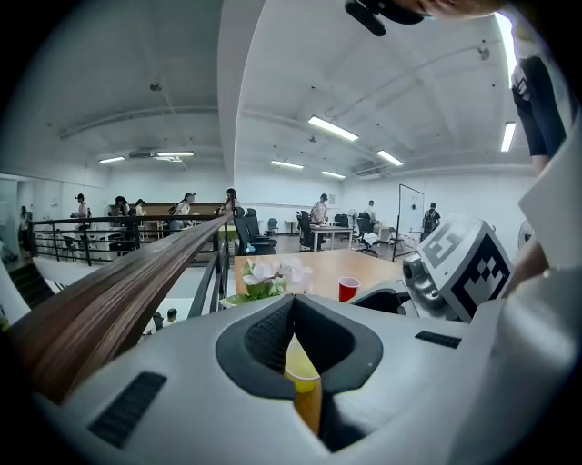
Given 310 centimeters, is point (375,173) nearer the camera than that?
no
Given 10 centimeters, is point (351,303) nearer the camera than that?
no
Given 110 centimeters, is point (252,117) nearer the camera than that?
no
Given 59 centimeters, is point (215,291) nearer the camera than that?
no
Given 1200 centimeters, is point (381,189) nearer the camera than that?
yes
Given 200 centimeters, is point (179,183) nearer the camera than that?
no
